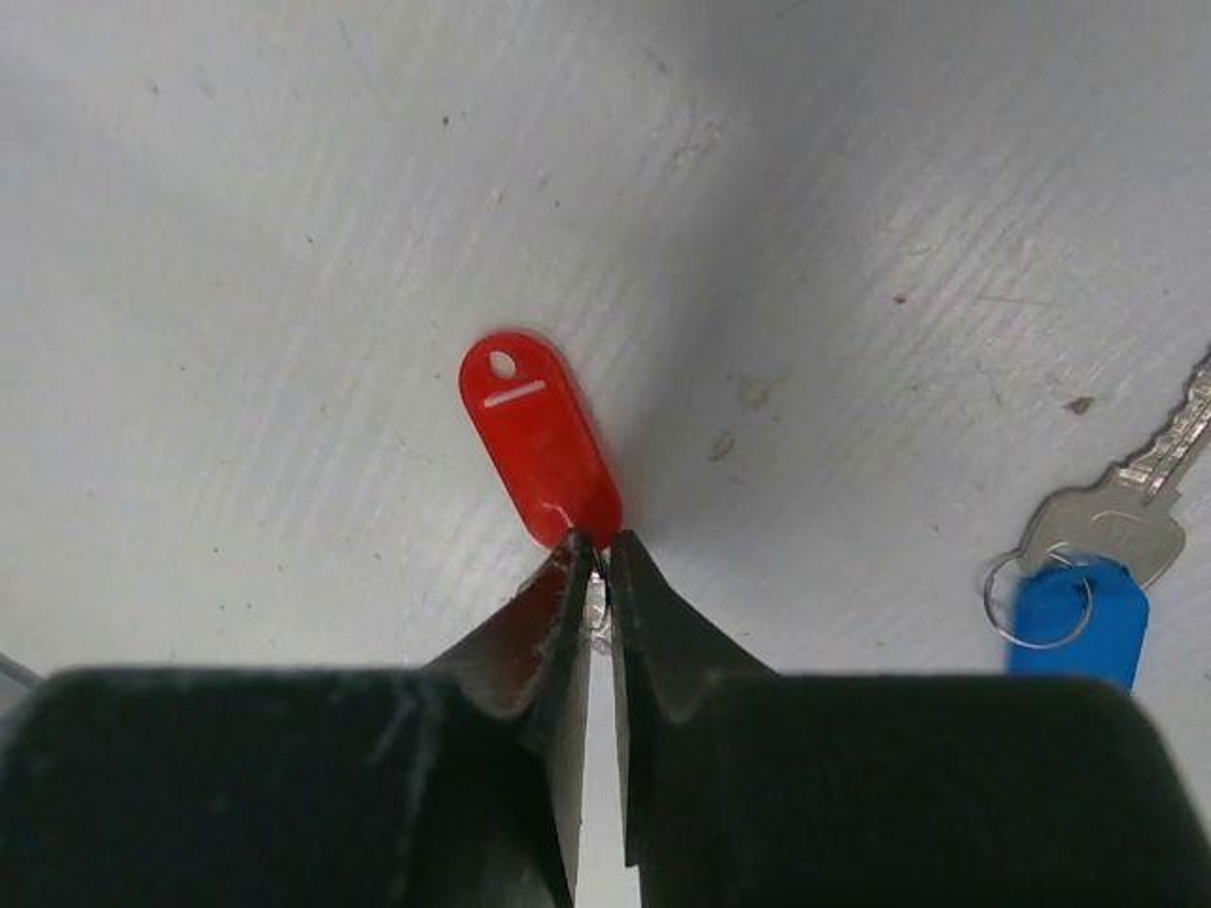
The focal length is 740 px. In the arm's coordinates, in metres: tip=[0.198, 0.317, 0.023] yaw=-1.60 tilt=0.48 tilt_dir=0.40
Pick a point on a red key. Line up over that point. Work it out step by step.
Red key: at (515, 383)
Where the gripper would land: (606, 533)
Gap right in the image ≈ -0.017 m
Gap up in the image ≈ 0.033 m
Image right, in the arm's axes = (cos(yaw), sin(yaw)) = (cos(-1.60), sin(-1.60)) = (-0.029, -1.000)
Image up, in the arm's axes = (-sin(yaw), cos(yaw)) = (1.000, -0.029)
Move = gap right · image right + gap up · image up = -0.017 · (-0.029, -1.000) + 0.033 · (1.000, -0.029) = (0.033, 0.016) m
Target = tip + move = (0.198, 0.317) + (0.033, 0.016) = (0.231, 0.333) m
Length of the move = √(0.033² + 0.016²) = 0.037 m
Already lined up (within 0.02 m)? 0.037 ≥ 0.02, so no
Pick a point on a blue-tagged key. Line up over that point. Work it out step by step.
Blue-tagged key: at (1053, 600)
Where the gripper would land: (606, 533)
Gap right in the image ≈ 0.085 m
Gap up in the image ≈ -0.002 m
Image right, in the arm's axes = (cos(yaw), sin(yaw)) = (cos(-1.60), sin(-1.60)) = (-0.029, -1.000)
Image up, in the arm's axes = (-sin(yaw), cos(yaw)) = (1.000, -0.029)
Move = gap right · image right + gap up · image up = 0.085 · (-0.029, -1.000) + (-0.002) · (1.000, -0.029) = (-0.004, -0.085) m
Target = tip + move = (0.198, 0.317) + (-0.004, -0.085) = (0.194, 0.232) m
Length of the move = √((-0.004)² + (-0.085)²) = 0.085 m
Already lined up (within 0.02 m)? 0.085 ≥ 0.02, so no
